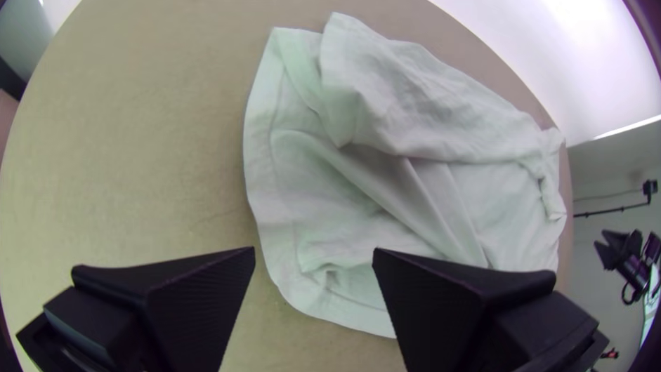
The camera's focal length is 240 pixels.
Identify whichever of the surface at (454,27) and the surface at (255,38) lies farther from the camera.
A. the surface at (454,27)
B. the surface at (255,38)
A

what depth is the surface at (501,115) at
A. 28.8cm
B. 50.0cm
A

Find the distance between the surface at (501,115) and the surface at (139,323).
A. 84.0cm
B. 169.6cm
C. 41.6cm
C

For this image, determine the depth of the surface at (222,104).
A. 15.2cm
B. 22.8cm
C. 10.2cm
A

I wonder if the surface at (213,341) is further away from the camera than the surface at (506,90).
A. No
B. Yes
A

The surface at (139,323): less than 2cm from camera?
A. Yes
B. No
B

